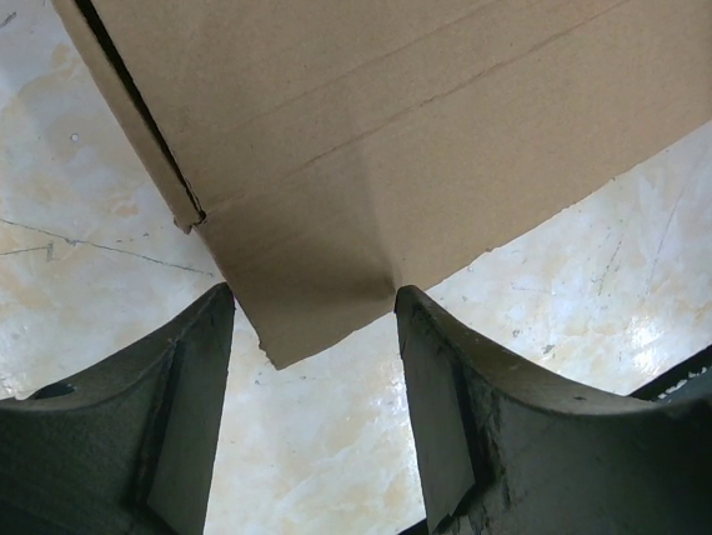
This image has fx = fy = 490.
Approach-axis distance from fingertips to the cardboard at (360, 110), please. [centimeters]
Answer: ~2.9 centimeters.
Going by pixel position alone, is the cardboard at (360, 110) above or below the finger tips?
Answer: Above.
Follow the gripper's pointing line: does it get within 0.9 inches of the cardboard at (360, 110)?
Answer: Nope.
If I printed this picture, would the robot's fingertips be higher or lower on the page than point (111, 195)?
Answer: Lower.
